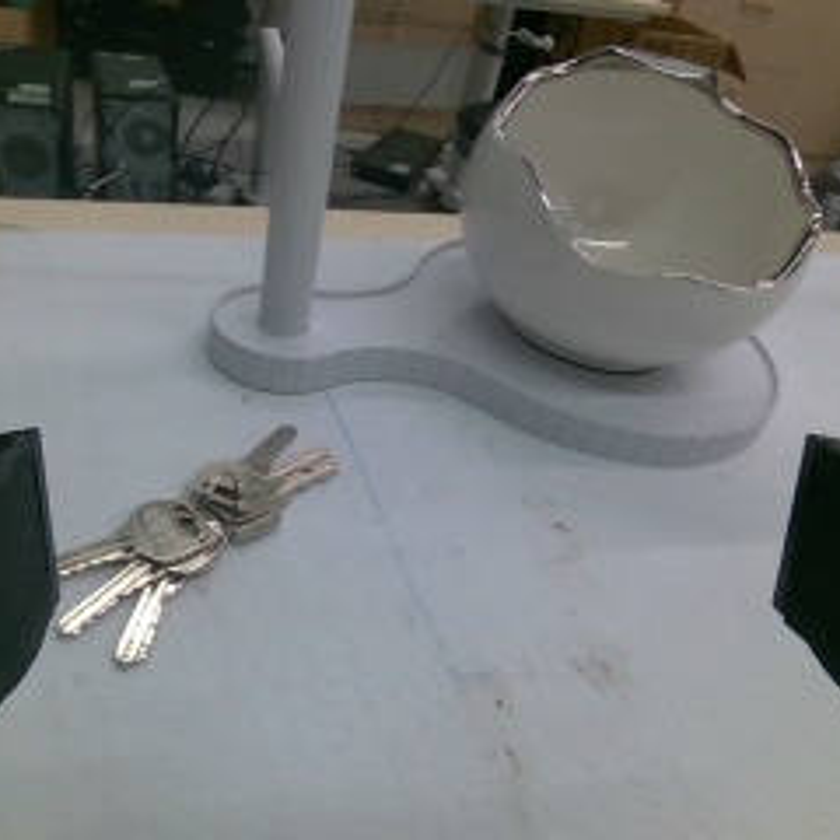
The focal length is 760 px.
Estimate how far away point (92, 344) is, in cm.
29.5
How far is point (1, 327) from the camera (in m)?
0.29
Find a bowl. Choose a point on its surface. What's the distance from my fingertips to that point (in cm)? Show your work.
Where the fingertips would meet: pixel (404, 470), depth ~ 11.4 cm
Bowl: pixel (645, 218), depth ~ 35.2 cm
Ahead = object depth - fingertip depth = 35.2 - 11.4 = 23.8 cm
Right of the fingertips ~ 13.3 cm
Down from the fingertips ~ -10.1 cm
Distance = sqrt(ahead**2 + right**2 + down**2) = sqrt(23.8**2 + 13.3**2 + (-10.1)**2) = 29.1 cm
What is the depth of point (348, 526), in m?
0.24
